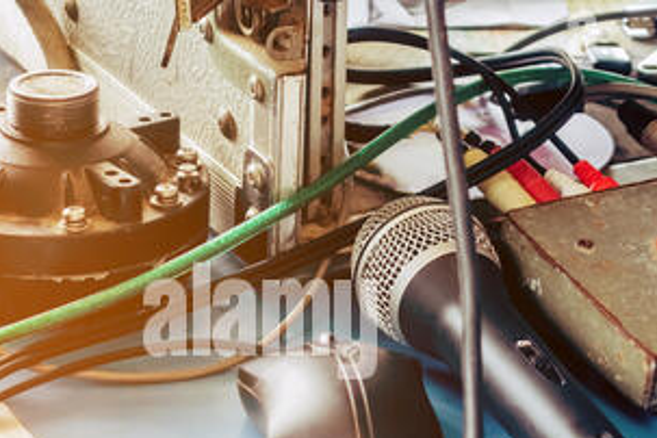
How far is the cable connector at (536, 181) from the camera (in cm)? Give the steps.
Edge pixels: (514, 163), (552, 201)
True span ≈ 2.3 cm
Apparent span = √((552 − 514)² + (201 − 163)²) = 54 px
Focal length ≈ 2620 px
Distance from the camera = focal length × true span / apparent span = 2620 × 2.3 / 54 = 111.6 cm
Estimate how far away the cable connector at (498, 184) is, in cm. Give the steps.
Edge pixels: (467, 147), (526, 207)
True span ≈ 3.6 cm
Apparent span = √((526 − 467)² + (207 − 147)²) = 84 px
Distance from the camera = focal length × true span / apparent span = 2620 × 3.6 / 84 = 112.3 cm
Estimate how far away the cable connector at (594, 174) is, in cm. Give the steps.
Edge pixels: (573, 163), (610, 188)
True span ≈ 1.9 cm
Apparent span = √((610 − 573)² + (188 − 163)²) = 45 px
Distance from the camera = focal length × true span / apparent span = 2620 × 1.9 / 45 = 110.6 cm
